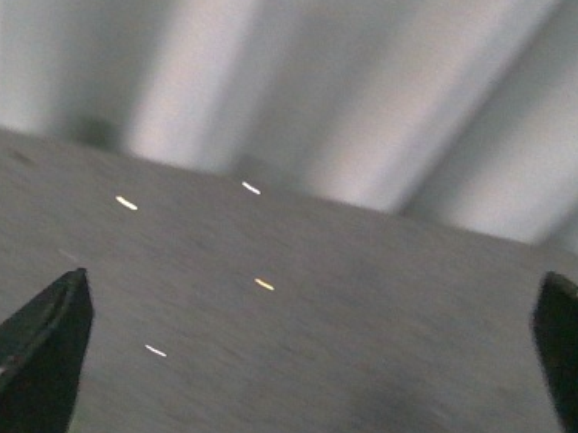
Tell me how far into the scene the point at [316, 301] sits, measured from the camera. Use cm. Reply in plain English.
45.2 cm, roughly.
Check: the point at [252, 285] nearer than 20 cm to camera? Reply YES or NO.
NO
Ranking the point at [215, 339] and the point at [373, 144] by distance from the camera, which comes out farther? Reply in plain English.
The point at [373, 144] is more distant.
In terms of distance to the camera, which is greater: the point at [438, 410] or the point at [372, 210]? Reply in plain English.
The point at [372, 210] lies farther out.
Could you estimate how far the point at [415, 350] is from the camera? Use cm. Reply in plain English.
Depth: 45.8 cm.
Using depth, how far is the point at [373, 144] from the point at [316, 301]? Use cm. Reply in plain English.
It comes to 13.5 cm.
